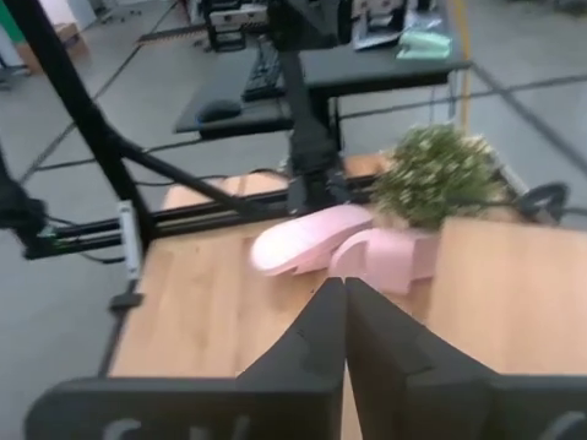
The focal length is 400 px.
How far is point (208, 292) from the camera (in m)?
0.710
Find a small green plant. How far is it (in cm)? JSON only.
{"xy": [440, 172], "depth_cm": 56.6}
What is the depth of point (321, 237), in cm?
70.0
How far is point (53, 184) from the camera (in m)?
2.980
